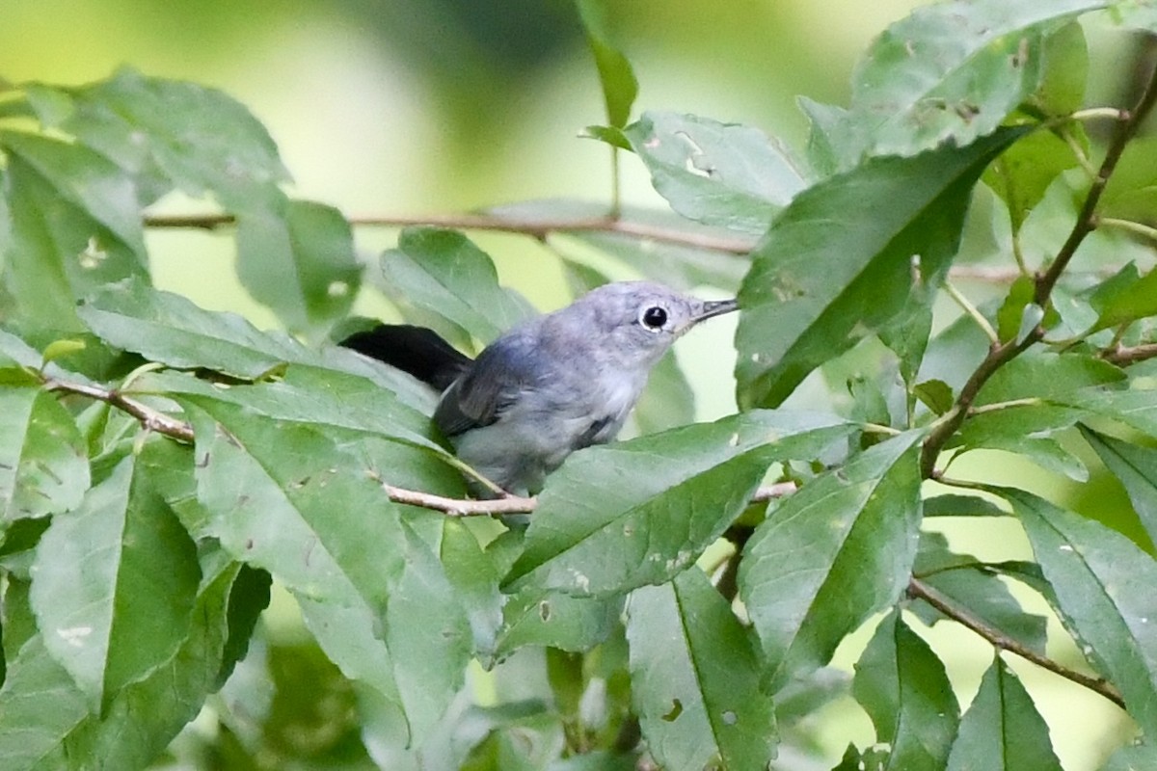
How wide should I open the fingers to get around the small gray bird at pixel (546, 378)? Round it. ~3 cm
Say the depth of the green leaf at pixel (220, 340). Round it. ~35 cm
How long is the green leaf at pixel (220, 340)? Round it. ~7 cm
